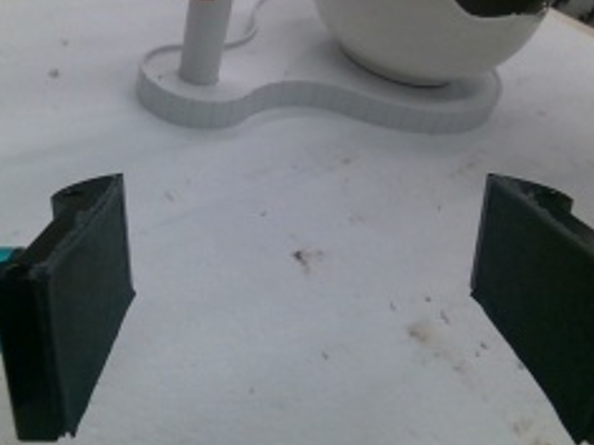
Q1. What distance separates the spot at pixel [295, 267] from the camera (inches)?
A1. The depth is 8 in.

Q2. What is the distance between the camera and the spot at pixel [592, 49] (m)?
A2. It's 0.53 m away.

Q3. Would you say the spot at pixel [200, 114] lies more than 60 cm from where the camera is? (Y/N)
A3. N

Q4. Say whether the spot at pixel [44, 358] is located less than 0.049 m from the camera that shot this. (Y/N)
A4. N

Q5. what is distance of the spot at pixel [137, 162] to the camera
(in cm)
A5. About 22 cm from the camera.

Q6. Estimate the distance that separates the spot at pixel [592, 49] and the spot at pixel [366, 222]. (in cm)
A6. The distance is about 42 cm.

